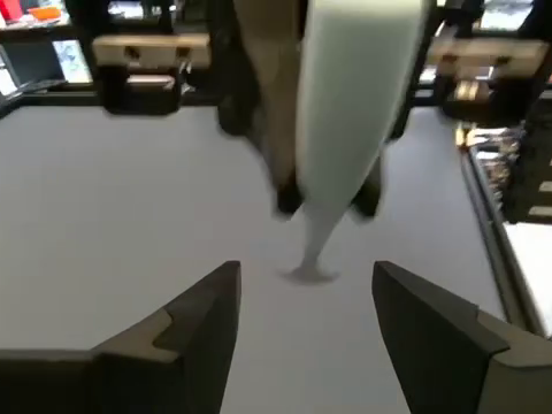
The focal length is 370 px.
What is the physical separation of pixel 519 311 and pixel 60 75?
13.605ft

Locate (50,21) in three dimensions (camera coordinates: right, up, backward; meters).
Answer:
(-1.280, 1.052, -2.080)

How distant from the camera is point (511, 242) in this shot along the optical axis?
307mm

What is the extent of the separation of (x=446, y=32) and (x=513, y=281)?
0.707 feet

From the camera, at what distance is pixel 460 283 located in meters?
0.273

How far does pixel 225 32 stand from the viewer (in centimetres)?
12.9

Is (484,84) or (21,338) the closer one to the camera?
(484,84)

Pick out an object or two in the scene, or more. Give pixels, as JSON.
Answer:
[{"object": "broad pale blade", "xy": [347, 127]}]

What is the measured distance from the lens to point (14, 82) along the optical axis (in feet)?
9.138

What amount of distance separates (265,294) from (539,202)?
519 millimetres

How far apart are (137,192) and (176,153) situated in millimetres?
89

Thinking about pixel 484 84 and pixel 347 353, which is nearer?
pixel 484 84

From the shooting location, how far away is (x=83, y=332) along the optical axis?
0.260 m

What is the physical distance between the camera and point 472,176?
38.4 cm

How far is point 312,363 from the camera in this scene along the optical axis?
0.230 m

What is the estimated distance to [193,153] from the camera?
0.471m

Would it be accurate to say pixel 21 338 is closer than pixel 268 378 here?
No

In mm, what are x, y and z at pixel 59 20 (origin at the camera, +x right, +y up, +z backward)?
(-1238, 1067, -2097)
